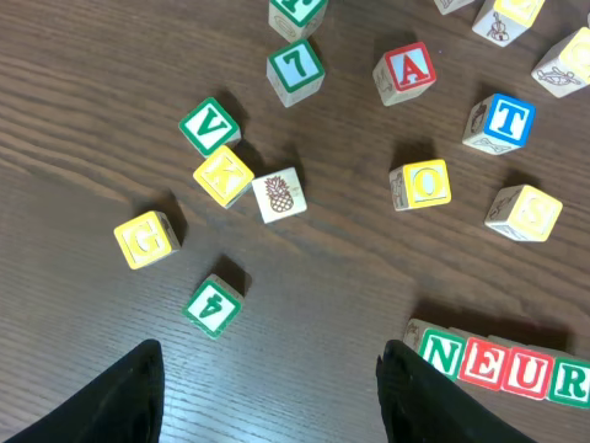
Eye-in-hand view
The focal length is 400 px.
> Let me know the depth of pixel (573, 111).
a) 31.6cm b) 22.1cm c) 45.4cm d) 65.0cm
a
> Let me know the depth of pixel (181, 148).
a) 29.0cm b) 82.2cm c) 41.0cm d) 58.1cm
a
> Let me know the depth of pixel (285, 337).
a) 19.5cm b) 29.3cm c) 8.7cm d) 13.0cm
b
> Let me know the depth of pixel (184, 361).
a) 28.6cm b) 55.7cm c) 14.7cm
a
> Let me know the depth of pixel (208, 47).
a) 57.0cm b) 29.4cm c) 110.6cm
b
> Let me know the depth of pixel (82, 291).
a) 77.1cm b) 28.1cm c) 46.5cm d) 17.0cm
b
